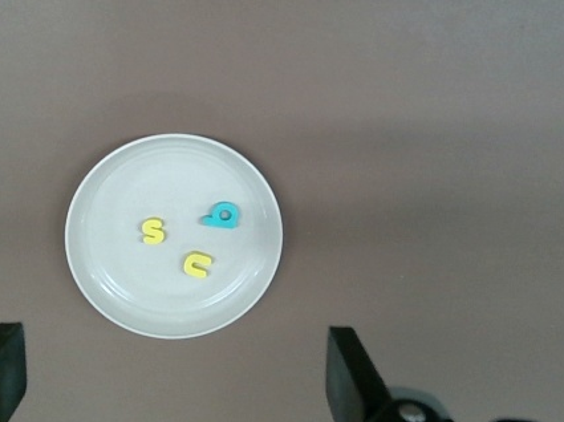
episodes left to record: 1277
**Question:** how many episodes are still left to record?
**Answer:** There are 1277 episodes left to record.

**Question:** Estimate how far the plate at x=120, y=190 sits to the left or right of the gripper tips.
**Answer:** 2.9 in left

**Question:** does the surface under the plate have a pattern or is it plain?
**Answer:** It's plain, with just some soft shadows across it.

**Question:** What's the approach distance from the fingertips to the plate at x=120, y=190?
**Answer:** 12.3 in

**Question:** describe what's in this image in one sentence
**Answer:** A round white plate holding three small colored letter pieces sits on a plain brownish-grey surface, with dark gripper parts showing at the bottom edge.

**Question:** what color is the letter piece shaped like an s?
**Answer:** It's yellow.

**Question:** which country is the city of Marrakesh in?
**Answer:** Marrakesh is in Morocco.

